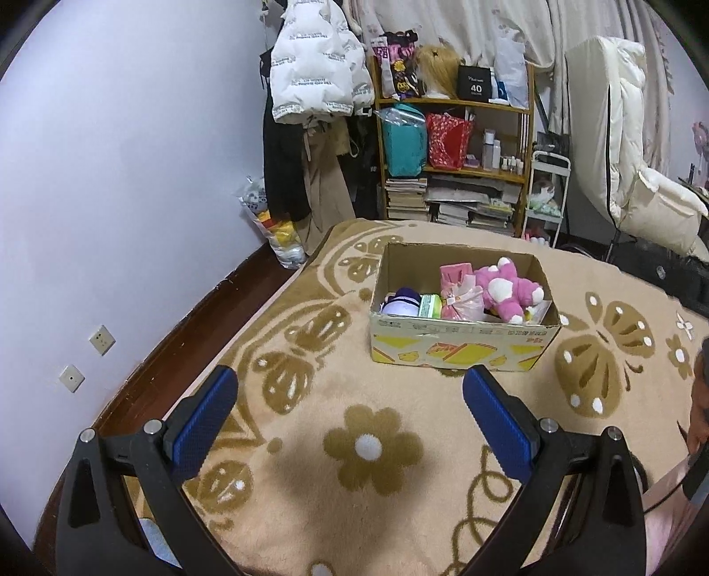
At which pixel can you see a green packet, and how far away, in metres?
(429, 306), 0.361 metres

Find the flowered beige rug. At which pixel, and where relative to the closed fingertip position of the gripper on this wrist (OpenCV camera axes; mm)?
[364, 448], offset (16, 154, 156)

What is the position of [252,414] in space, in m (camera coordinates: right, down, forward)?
(-0.139, 0.178, 0.344)

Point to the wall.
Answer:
(111,177)

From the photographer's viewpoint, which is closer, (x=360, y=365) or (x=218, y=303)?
(x=360, y=365)

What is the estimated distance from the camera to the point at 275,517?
0.718ft

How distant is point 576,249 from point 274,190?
60.41 inches

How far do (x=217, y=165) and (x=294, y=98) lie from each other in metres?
0.49

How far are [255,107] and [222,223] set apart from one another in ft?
1.97

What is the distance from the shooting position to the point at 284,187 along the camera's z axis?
1.09m

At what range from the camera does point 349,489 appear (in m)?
0.24

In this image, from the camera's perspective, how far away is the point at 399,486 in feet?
0.80

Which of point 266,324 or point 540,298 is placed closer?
point 540,298

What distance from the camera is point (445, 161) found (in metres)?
1.07

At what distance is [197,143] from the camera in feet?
2.89

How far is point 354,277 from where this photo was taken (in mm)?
557

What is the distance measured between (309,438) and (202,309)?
103.0 cm

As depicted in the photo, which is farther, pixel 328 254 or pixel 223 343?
pixel 223 343

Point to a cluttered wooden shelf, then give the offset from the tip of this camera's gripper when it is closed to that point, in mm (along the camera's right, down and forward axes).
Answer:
(457, 160), offset (472, -606, 919)

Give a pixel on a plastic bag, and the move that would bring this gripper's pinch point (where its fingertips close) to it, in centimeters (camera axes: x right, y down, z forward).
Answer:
(279, 235), offset (-33.6, -29.1, 112.8)

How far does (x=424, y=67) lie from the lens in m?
0.86

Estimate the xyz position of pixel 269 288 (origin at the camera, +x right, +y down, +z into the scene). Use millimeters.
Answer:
(-410, -6, 1343)

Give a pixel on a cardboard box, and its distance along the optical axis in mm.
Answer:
[461,348], 318 mm
